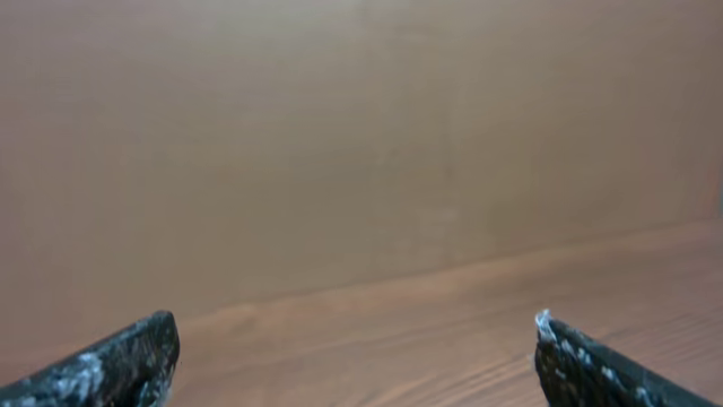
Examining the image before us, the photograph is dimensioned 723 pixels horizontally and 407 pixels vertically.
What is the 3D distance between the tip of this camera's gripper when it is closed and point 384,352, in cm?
42.4

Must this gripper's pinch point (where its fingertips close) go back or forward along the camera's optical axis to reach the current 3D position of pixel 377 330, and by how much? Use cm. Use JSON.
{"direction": "forward", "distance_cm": 43.7}

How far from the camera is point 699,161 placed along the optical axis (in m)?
0.784

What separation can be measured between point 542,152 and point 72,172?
2.579 feet

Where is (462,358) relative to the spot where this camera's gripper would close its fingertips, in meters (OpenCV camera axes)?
(0.127, 0.161, 0.366)

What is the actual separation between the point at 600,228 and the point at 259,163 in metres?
0.700

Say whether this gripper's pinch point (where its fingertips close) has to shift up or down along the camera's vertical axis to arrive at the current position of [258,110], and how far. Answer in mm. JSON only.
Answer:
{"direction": "up", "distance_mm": 179}

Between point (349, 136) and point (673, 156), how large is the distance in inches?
27.44

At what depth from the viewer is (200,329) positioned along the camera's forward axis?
0.570 m

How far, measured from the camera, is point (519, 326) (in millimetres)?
514

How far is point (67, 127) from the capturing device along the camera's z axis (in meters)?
0.517

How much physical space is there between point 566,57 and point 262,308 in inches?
27.44

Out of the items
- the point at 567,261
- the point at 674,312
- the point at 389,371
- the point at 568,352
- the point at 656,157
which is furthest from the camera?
the point at 656,157

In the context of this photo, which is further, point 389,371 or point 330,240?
point 330,240

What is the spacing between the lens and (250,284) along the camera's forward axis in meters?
0.629

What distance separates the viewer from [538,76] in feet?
2.155

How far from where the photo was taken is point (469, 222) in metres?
0.695

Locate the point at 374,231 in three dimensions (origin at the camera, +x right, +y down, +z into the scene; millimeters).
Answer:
(21, 48, 657)

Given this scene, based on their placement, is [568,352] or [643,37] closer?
[568,352]

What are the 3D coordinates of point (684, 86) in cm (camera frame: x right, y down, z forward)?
(64.6, -23.6, 73.0)

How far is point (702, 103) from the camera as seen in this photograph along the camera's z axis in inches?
29.52

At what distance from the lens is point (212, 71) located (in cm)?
54.2

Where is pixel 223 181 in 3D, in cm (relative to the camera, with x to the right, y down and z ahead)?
(-22.1, -3.6, 58.1)

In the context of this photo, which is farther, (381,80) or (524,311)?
(381,80)

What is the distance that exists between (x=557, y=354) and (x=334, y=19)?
0.578 metres

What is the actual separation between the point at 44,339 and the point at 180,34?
1.708 feet

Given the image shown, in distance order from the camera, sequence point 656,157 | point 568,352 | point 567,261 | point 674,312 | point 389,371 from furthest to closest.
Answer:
point 656,157 → point 567,261 → point 674,312 → point 389,371 → point 568,352
